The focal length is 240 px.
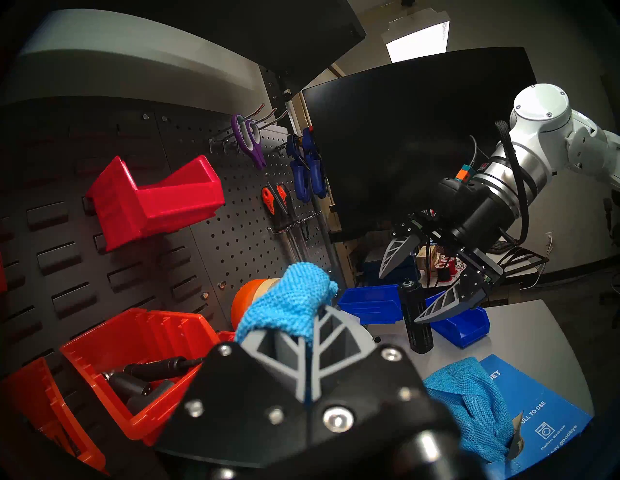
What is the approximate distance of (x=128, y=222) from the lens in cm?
21.0

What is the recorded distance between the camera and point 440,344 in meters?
0.622

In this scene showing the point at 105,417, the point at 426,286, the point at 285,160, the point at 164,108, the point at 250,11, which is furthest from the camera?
the point at 426,286

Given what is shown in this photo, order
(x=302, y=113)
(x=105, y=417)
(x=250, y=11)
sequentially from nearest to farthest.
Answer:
(x=105, y=417)
(x=250, y=11)
(x=302, y=113)

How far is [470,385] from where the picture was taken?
0.205 meters

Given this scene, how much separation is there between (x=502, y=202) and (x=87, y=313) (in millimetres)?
486

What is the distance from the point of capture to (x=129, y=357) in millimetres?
253

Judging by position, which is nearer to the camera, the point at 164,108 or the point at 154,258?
the point at 154,258

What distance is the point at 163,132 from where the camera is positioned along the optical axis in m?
0.360

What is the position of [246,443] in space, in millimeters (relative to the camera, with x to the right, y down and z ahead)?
(-14, 44, 45)

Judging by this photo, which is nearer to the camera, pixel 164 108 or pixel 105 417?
pixel 105 417

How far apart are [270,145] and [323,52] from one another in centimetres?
34.3

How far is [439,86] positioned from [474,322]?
2.096ft

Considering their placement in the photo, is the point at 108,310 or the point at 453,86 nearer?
the point at 108,310

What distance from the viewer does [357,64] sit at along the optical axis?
1.643 m

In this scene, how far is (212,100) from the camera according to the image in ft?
2.028

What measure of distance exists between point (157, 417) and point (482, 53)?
2.788 ft

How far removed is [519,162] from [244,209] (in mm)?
460

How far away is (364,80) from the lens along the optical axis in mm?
506

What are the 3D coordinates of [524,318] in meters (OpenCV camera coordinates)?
(0.622, 0.222, 0.573)

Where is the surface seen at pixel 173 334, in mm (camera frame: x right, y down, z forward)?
(-135, 93, 218)

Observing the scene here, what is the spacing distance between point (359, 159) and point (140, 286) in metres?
0.502

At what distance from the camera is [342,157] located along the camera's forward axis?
0.555 metres
